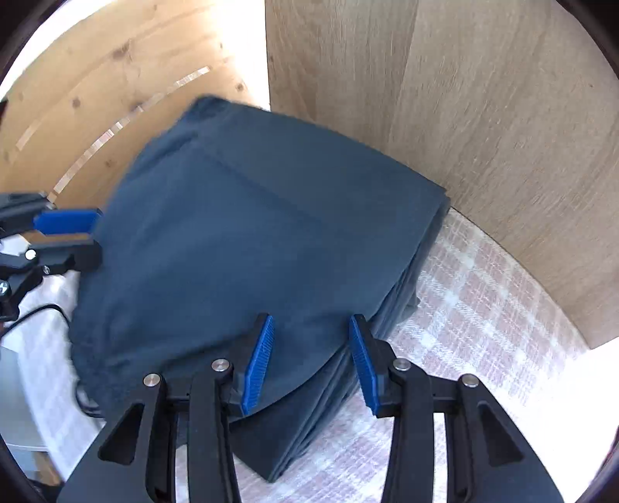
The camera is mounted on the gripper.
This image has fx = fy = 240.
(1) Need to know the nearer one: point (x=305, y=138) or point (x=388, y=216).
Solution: point (x=388, y=216)
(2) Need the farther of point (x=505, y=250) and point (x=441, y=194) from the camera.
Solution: point (x=505, y=250)
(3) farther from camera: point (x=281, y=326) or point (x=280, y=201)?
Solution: point (x=280, y=201)
